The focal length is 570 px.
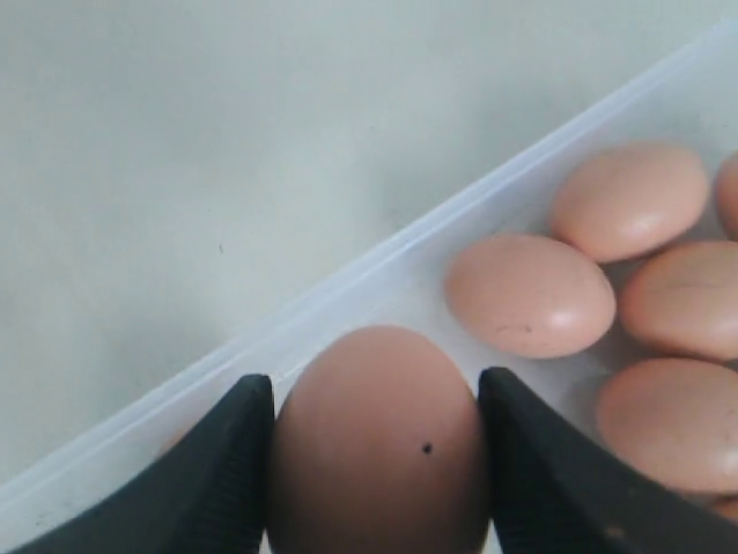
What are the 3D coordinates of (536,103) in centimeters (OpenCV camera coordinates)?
(7.6, -7.9, 25.8)

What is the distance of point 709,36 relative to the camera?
0.27 metres

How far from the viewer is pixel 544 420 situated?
0.308 ft

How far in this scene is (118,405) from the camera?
22.1cm

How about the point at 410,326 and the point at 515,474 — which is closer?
the point at 515,474

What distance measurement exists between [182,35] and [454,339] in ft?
0.62

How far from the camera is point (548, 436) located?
8.9 centimetres

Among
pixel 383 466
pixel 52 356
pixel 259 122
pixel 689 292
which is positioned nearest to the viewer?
pixel 383 466

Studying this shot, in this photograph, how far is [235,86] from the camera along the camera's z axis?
0.26 metres

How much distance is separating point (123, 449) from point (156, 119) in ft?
0.46

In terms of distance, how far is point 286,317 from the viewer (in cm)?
23.0

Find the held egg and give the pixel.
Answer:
[374, 463]

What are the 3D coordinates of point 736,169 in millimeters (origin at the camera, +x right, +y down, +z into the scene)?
(133, -39, 208)

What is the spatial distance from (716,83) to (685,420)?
0.555ft

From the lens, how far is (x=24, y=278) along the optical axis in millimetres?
234

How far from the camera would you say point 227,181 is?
24.6 centimetres

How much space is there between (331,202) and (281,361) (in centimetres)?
7.0

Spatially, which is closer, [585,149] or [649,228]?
[649,228]
